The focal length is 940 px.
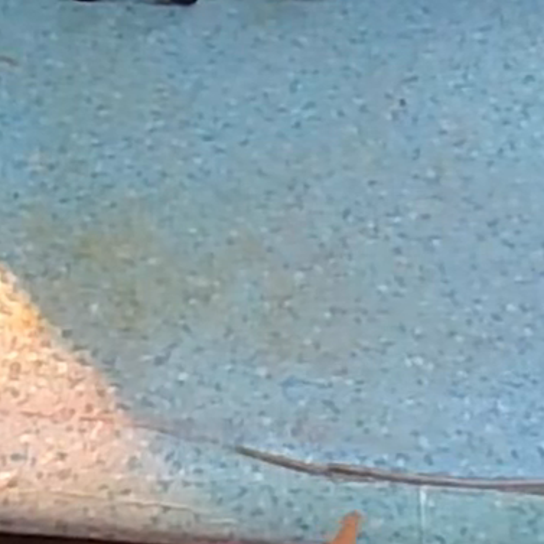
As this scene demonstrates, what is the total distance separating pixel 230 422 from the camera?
0.822 feet

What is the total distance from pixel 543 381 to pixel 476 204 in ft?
0.17

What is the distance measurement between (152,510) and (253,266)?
2.68 inches

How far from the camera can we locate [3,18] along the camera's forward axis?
0.941ft

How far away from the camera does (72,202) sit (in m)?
0.27

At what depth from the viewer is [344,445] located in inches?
9.78

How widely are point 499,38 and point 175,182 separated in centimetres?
11.1

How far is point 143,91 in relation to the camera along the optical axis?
280 millimetres

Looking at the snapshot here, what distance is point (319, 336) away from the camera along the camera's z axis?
258 millimetres

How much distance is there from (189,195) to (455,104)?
85 millimetres

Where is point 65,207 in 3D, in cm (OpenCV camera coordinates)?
(-5.8, -1.9, 26.8)

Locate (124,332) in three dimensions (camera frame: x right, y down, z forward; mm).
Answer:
(-39, 16, 257)

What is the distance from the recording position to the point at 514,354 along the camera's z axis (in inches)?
10.14

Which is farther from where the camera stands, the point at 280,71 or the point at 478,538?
the point at 280,71

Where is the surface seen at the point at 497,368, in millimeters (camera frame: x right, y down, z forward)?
(60, 25, 257)

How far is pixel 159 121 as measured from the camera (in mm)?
277

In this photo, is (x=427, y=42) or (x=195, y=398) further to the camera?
(x=427, y=42)

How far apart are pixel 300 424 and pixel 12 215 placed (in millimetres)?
99

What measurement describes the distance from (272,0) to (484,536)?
16.7cm

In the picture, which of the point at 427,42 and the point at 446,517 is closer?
the point at 446,517

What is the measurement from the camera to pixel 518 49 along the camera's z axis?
0.943ft
